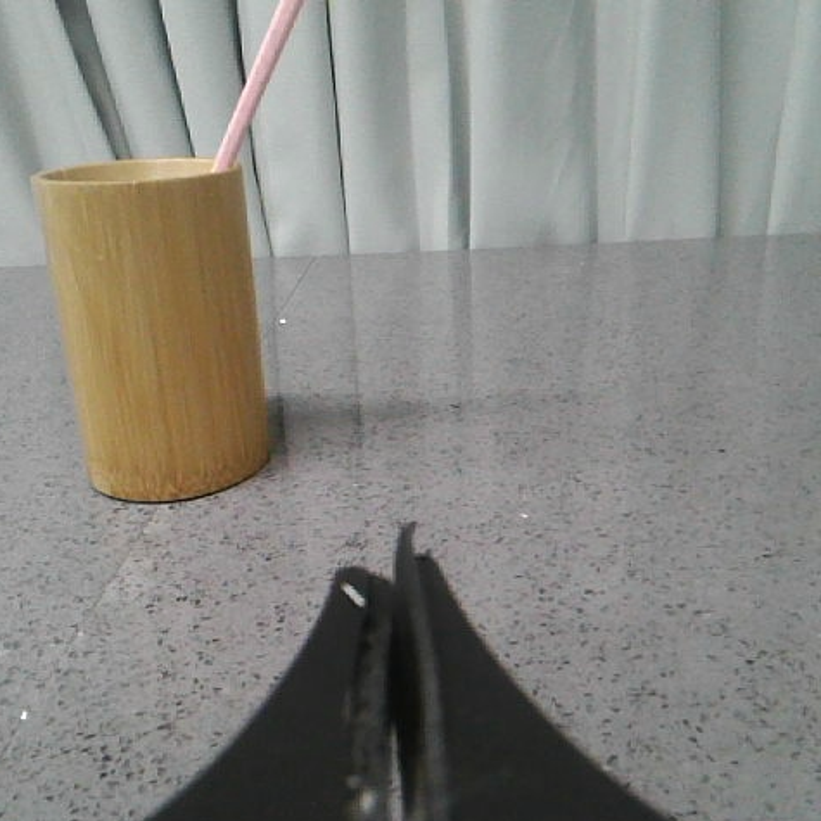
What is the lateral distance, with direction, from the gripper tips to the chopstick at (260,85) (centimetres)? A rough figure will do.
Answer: From here, 5 centimeters to the left.
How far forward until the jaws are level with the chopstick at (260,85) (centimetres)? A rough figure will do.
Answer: 25 centimeters from the fingertips.
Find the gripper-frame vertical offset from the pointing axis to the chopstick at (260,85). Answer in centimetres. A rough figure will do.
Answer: The gripper should go 7 centimeters up.
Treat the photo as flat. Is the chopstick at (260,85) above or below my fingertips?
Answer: The chopstick at (260,85) appears above the fingertips in the photo.
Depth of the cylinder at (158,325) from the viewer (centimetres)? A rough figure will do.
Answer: It's roughly 33 centimeters from the lens.
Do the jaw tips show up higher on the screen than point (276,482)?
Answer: No.
